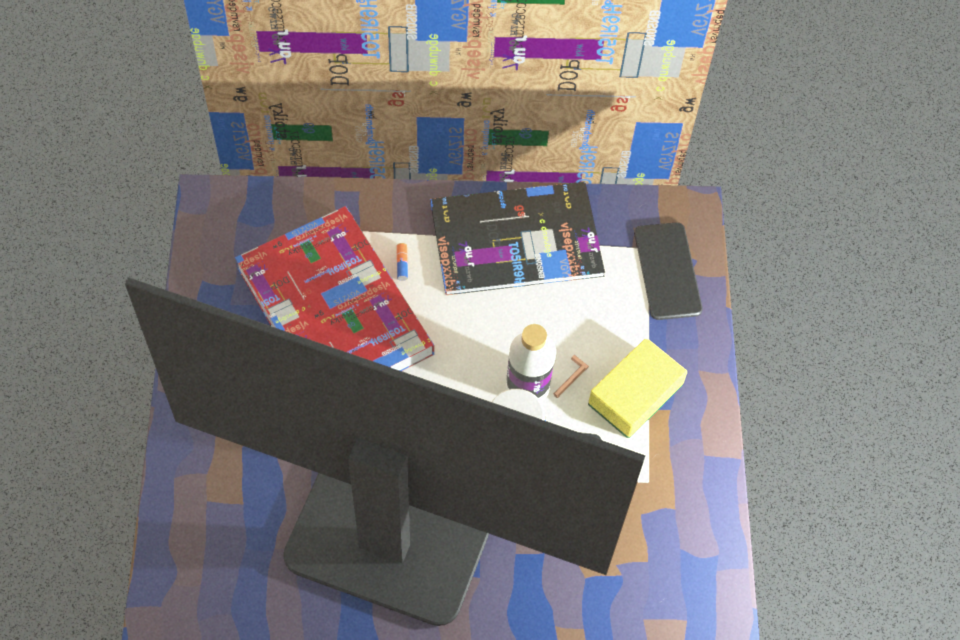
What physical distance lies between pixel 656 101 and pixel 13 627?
52.97 inches

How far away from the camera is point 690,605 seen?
1729 mm

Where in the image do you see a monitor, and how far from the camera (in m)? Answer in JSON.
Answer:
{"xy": [388, 458], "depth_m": 1.501}

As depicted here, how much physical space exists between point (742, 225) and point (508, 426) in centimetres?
157.3

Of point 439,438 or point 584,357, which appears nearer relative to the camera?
point 439,438

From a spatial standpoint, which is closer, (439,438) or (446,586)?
(439,438)

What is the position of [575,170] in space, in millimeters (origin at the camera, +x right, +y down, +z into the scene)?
(157, -246, 2420)

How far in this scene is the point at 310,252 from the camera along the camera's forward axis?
1.905 m

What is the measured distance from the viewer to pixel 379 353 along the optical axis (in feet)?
6.033

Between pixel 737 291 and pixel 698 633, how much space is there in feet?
3.774

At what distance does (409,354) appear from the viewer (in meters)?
1.840

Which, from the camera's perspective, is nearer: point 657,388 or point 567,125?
point 657,388

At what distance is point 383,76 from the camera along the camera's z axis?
2.204 meters

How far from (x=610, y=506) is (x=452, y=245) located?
60.0 cm

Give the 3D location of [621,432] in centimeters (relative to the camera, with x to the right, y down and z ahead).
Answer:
(17.6, 14.0, 182.4)

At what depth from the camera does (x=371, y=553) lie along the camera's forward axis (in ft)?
5.689

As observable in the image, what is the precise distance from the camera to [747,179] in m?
2.880

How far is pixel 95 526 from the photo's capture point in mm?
2503
